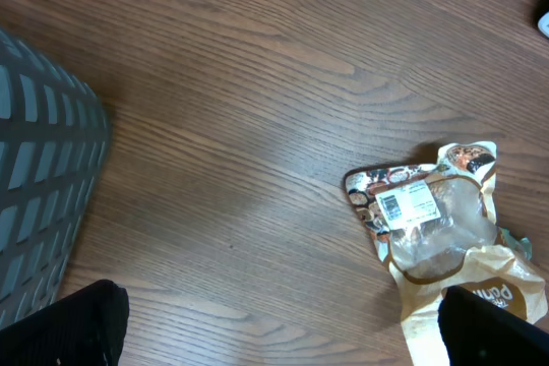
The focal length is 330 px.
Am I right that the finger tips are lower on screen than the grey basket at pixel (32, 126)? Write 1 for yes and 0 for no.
1
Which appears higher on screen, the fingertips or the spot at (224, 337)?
the fingertips
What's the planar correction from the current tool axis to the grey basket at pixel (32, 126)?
left: 0.123 metres and up: 0.027 metres
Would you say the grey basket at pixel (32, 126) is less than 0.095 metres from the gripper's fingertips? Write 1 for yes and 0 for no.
0
